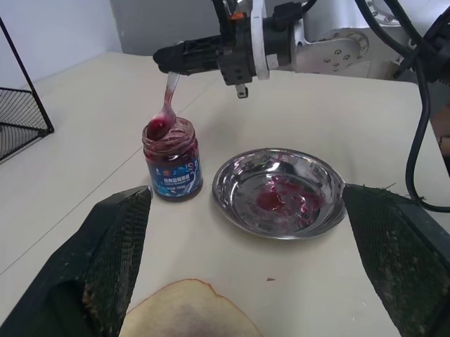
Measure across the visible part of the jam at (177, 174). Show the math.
Actual size: about 7.4 cm
Edge pixels: (167, 134), (184, 199)
Apparent size = sqrt((184 - 167)^2 + (199 - 134)^2) = 67 px
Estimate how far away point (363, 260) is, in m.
0.088
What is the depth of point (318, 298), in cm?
21.7
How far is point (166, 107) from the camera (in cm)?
28.0
